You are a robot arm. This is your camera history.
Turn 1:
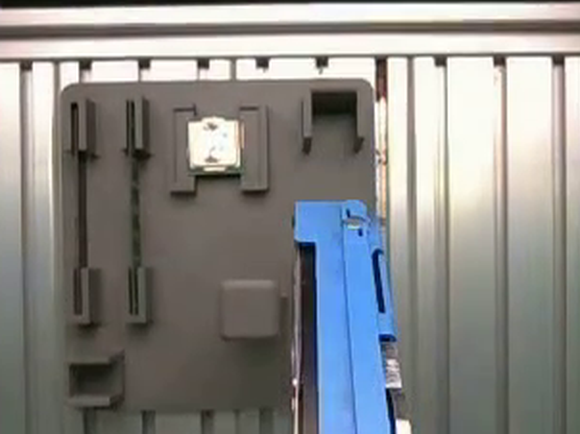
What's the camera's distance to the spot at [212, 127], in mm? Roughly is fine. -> 503 millimeters.
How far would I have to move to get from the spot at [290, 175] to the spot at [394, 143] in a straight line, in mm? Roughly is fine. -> 74 millimeters.
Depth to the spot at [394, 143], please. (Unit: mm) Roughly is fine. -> 521 millimeters.
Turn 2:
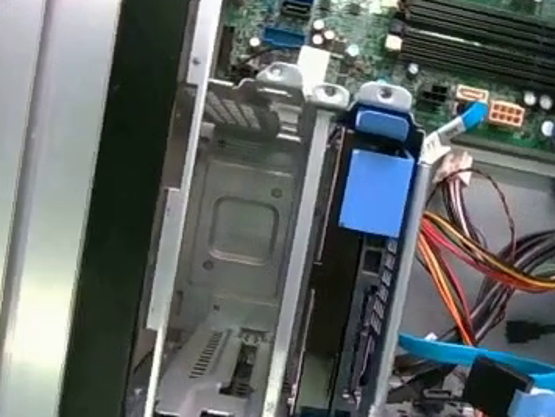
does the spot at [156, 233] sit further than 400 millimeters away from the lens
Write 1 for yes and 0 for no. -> 0
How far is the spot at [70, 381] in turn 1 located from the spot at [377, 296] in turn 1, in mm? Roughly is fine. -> 324 millimeters.
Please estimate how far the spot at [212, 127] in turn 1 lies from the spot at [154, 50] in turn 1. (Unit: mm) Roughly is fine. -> 73 millimeters.
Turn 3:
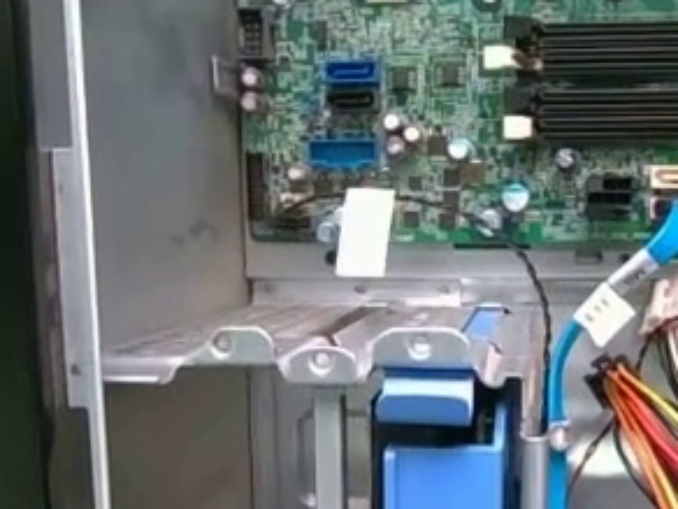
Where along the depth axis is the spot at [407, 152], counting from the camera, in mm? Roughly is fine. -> 301 millimeters.
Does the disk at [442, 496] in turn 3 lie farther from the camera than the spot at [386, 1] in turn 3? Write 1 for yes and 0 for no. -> 0
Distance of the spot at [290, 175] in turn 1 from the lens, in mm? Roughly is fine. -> 512 millimeters.
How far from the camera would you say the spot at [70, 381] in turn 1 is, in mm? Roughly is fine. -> 470 millimeters.
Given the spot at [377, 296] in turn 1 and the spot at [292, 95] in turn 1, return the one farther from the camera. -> The spot at [292, 95] in turn 1.
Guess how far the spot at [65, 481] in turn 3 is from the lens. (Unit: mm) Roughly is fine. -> 166 millimeters.
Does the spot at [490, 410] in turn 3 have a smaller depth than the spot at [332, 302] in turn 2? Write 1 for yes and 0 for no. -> 1
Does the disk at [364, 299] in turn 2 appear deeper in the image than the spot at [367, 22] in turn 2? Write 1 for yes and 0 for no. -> 0
